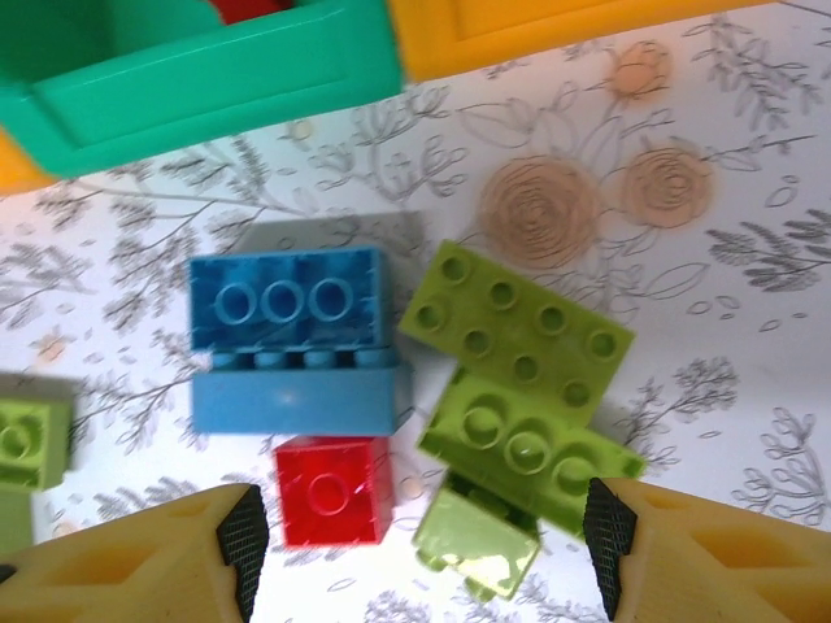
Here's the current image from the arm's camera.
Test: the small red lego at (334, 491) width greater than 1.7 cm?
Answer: Yes
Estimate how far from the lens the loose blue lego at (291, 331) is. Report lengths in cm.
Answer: 16.3 cm
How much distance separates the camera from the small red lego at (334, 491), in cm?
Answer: 15.6 cm
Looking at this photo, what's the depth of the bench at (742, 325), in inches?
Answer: 6.2 in
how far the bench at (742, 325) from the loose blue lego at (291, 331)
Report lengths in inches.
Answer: 5.6 in
